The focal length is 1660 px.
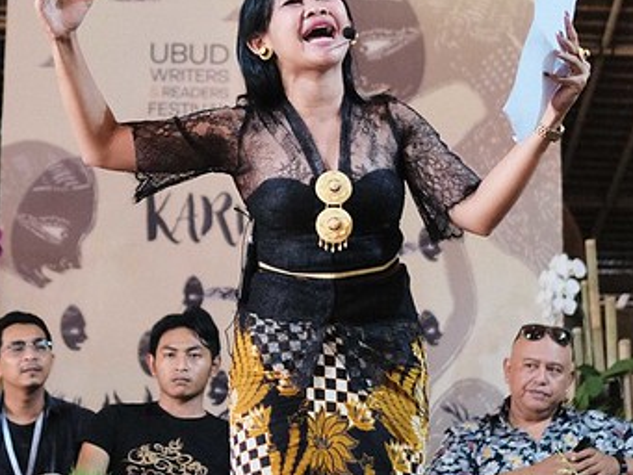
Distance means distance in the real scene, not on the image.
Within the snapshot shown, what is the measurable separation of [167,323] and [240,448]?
6.64 ft

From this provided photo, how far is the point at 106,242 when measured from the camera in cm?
599

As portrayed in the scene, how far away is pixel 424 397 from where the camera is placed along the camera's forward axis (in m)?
2.43

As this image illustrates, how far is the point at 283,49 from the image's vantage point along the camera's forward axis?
2.49 metres

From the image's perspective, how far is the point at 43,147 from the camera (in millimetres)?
6030

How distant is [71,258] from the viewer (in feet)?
19.5

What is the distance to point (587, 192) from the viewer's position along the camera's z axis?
9917 mm

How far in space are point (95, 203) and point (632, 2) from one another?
11.8 ft

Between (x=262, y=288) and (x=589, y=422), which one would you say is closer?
(x=262, y=288)

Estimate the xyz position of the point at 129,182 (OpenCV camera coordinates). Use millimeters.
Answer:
(-688, -201, 6062)

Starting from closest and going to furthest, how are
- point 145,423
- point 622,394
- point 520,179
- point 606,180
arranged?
point 520,179 < point 145,423 < point 622,394 < point 606,180

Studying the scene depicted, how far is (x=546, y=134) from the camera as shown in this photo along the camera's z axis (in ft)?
7.75

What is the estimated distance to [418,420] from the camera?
7.94 ft

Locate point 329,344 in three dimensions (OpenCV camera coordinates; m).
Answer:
(0.02, 0.15, 2.37)

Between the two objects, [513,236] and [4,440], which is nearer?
[4,440]

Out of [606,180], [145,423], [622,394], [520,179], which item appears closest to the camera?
[520,179]

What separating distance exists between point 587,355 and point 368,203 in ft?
12.9

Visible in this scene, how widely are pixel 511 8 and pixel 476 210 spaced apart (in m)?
4.21

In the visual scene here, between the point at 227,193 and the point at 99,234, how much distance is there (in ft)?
1.67

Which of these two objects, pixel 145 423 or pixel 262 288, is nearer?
pixel 262 288

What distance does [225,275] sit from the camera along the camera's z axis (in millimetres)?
6018

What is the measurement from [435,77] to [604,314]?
115 cm

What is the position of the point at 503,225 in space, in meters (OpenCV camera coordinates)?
(0.68, -0.04, 6.06)
